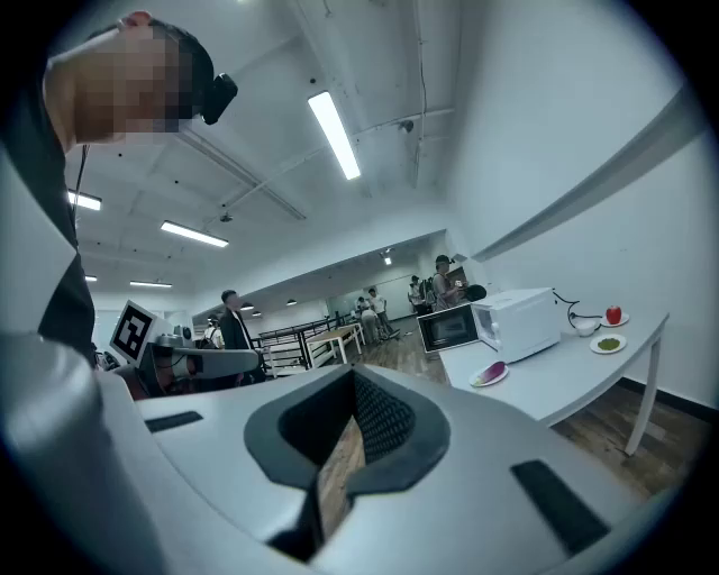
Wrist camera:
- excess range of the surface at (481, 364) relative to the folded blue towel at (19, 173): Not in frame
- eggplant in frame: 1
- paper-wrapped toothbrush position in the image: Not in frame
